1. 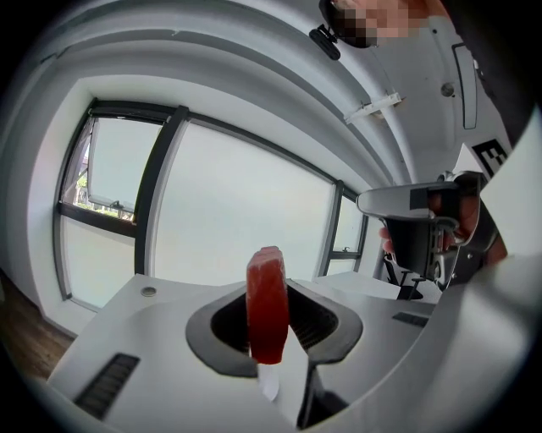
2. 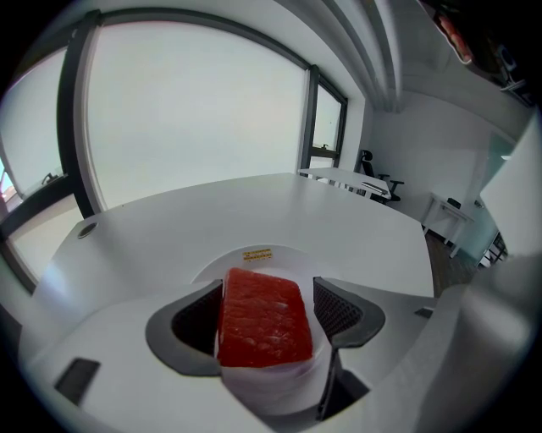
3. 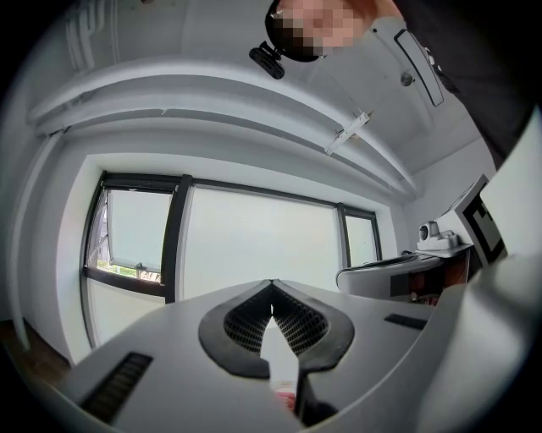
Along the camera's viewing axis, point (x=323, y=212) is 142.8 cm out.
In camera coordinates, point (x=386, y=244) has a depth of 151.5 cm.
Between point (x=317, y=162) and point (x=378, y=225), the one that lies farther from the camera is point (x=378, y=225).
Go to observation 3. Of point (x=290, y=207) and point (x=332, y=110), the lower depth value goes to point (x=332, y=110).
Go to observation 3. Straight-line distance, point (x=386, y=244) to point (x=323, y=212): 122.5 cm.
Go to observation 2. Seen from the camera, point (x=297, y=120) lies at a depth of 102.2 cm.
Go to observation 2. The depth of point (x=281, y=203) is 32.6 cm.
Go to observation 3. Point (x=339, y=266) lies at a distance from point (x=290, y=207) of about 88.9 cm.
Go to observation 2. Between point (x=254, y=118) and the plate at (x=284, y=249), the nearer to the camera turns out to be the plate at (x=284, y=249).
